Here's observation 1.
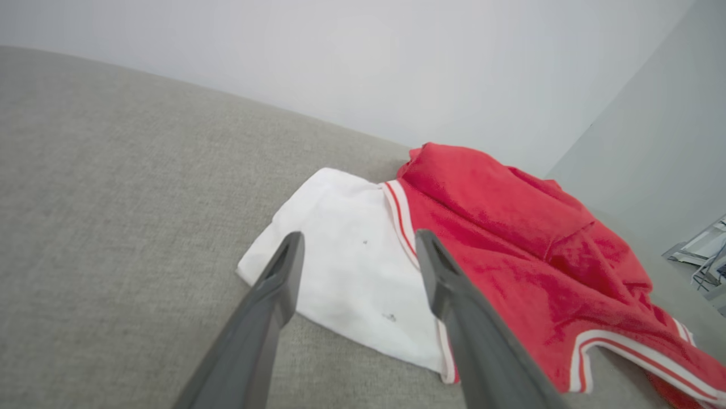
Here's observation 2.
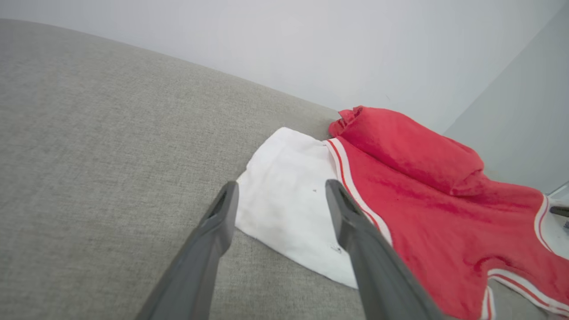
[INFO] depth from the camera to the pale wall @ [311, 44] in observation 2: 49 centimetres
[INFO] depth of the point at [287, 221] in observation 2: 17 centimetres
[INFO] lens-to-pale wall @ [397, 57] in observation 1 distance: 49 centimetres
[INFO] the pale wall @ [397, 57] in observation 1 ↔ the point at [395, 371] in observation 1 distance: 49 centimetres
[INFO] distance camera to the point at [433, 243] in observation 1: 10 centimetres
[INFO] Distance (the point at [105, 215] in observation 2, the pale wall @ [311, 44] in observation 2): 49 centimetres
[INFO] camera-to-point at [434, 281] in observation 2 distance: 17 centimetres
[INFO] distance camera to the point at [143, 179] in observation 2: 15 centimetres
